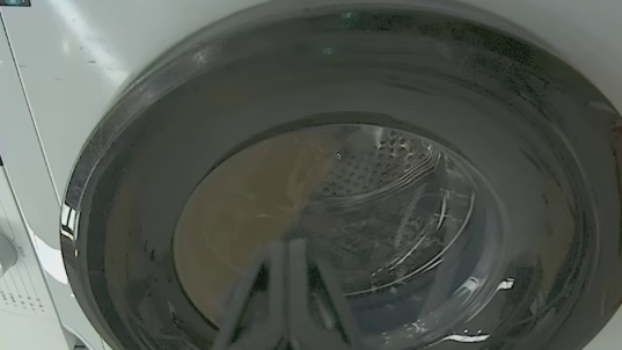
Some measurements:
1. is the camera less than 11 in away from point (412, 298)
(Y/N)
N
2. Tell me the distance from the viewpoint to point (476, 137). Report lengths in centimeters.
Looks like 43.1 cm.
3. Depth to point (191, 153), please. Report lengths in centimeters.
It's roughly 42.6 cm from the lens.
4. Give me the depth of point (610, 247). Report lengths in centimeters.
Roughly 46.4 cm from the viewpoint.
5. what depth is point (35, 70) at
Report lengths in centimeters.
41.5 cm or so.
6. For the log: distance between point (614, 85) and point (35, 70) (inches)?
Around 16.6 in, point to point.
